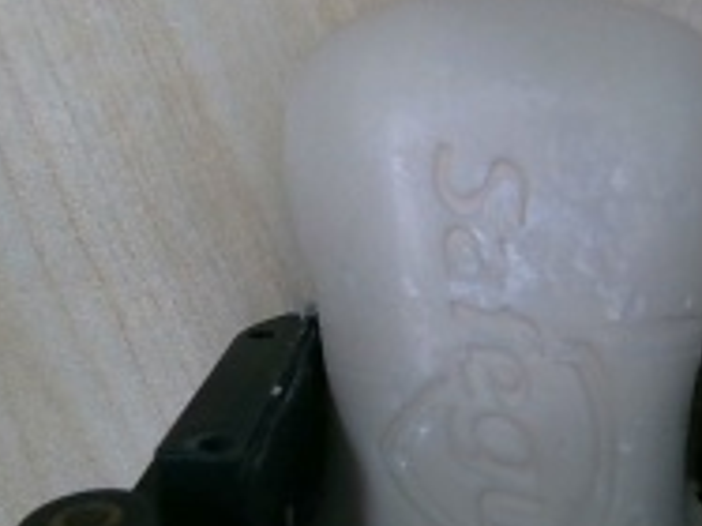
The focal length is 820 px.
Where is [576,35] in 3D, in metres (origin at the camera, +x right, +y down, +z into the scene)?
(0.020, -0.020, 0.072)

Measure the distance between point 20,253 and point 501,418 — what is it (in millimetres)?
74

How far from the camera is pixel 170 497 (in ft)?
0.212

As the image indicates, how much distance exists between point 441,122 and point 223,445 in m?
0.033

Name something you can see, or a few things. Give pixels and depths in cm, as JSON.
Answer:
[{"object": "white embossed soap bar", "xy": [512, 385], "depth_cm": 6.8}]

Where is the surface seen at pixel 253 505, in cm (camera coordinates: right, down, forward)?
(-0.8, 1.9, 6.5)

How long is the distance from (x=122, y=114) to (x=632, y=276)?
0.073 metres

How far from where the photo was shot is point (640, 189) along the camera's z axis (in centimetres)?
6.8

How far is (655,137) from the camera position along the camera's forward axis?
68 millimetres

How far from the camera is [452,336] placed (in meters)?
0.069

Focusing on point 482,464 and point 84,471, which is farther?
point 84,471

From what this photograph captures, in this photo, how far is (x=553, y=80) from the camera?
2.76 inches

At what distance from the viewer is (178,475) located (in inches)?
2.52

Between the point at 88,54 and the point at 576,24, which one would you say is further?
the point at 88,54

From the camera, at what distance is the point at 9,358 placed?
0.114 m

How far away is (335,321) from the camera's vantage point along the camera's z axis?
0.248ft
